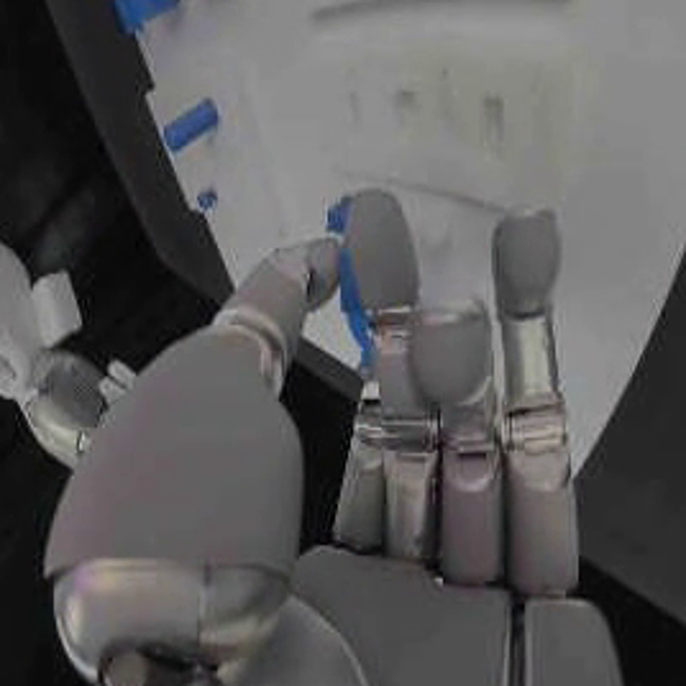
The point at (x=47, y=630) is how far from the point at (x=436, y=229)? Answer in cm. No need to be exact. Roughly 114 centimeters in a straight line.
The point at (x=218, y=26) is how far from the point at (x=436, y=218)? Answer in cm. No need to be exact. Roughly 16 centimeters in a straight line.
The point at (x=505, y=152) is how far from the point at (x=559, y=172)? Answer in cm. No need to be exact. Roughly 2 centimeters in a straight line.
